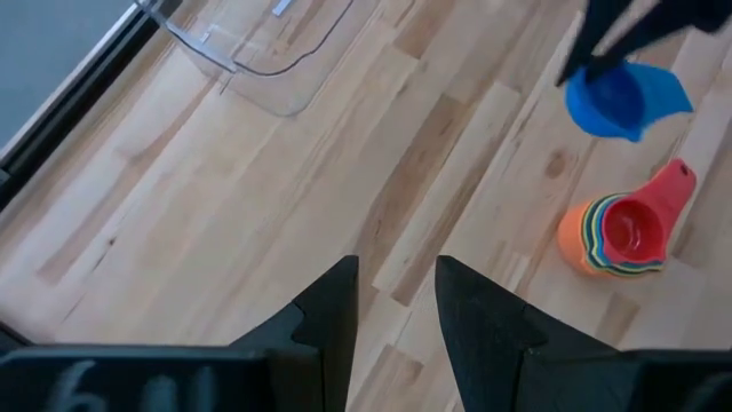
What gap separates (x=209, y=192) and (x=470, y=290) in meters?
0.367

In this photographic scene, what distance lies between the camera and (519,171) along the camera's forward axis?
0.415m

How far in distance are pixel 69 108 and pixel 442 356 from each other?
47.2 centimetres

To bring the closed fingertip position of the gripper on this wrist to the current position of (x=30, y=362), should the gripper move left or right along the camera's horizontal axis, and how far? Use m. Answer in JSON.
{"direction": "left", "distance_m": 0.042}

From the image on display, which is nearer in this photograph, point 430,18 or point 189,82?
point 189,82

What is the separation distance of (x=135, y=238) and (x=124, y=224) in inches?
0.77

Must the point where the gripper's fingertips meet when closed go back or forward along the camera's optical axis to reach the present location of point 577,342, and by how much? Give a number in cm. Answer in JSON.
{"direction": "back", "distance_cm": 4.9}

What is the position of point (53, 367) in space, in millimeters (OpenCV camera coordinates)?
(-30, 15, 35)

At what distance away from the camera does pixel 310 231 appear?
0.391 m

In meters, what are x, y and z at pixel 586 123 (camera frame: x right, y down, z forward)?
(0.130, -0.051, 0.219)

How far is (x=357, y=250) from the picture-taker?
1.279 feet

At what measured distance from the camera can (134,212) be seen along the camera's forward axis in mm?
385

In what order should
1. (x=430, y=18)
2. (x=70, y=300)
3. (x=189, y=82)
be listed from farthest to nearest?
1. (x=430, y=18)
2. (x=189, y=82)
3. (x=70, y=300)

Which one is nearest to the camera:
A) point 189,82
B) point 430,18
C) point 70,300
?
point 70,300

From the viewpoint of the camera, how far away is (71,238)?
377 mm

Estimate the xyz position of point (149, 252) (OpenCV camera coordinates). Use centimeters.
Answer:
(-22.5, 4.4, 37.8)

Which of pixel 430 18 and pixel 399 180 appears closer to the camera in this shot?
pixel 399 180

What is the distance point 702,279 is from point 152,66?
2.155 ft

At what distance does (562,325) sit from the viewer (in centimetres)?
6.6

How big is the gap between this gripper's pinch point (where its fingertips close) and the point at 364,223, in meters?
0.286

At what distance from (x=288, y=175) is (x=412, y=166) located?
135mm

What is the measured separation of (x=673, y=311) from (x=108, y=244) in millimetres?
600

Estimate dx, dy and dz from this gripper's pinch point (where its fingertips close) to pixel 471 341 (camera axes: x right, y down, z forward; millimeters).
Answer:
(12, 9, -30)

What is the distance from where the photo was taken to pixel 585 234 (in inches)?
13.66

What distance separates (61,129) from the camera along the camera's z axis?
1.290 feet

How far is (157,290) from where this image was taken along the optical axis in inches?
14.63

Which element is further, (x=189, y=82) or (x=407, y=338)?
(x=189, y=82)
